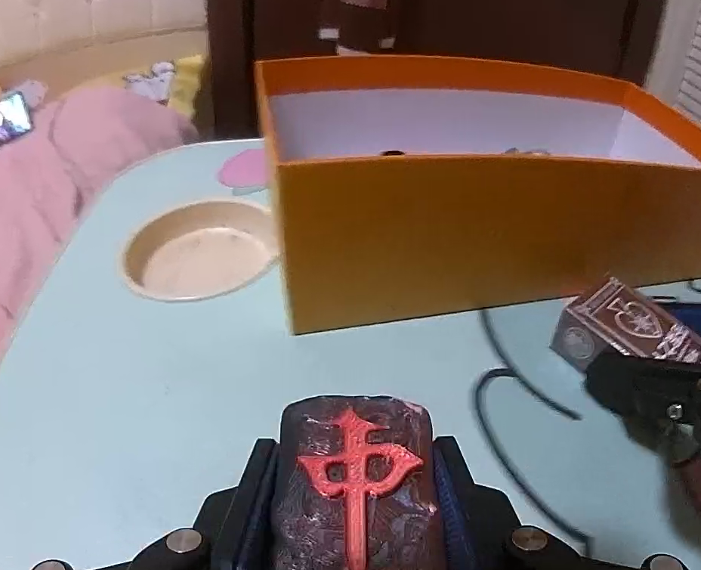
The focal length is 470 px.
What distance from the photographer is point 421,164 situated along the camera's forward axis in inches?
4.95

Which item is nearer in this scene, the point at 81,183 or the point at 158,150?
the point at 81,183

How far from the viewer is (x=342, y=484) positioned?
89 millimetres

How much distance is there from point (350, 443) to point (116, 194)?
221 millimetres

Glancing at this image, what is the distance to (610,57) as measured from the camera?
0.698 meters

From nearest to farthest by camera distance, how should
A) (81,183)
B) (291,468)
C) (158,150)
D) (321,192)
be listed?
(291,468) < (321,192) < (81,183) < (158,150)

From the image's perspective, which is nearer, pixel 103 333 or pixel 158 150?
pixel 103 333

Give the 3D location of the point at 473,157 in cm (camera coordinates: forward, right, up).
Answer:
(12.7, 3.5, 3.7)

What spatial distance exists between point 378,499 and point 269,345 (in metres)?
0.084

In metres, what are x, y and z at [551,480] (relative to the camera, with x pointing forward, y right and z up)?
(0.121, 0.060, -0.057)

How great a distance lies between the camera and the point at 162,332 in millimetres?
163

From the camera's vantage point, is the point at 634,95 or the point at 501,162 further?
the point at 634,95

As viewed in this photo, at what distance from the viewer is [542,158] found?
0.430ft

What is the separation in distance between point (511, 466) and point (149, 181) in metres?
0.243

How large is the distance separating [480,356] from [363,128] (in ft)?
0.473

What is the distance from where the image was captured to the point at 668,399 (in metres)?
0.107

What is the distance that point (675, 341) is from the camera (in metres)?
0.136

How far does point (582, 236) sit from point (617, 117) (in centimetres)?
17.3

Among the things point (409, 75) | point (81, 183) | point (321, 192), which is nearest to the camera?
point (321, 192)

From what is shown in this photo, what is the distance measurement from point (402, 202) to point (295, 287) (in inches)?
1.71

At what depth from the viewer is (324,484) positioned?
0.089m

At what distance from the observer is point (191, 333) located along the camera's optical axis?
6.44 inches

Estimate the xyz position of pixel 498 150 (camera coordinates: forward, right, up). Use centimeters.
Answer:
(26.8, 9.0, 8.4)
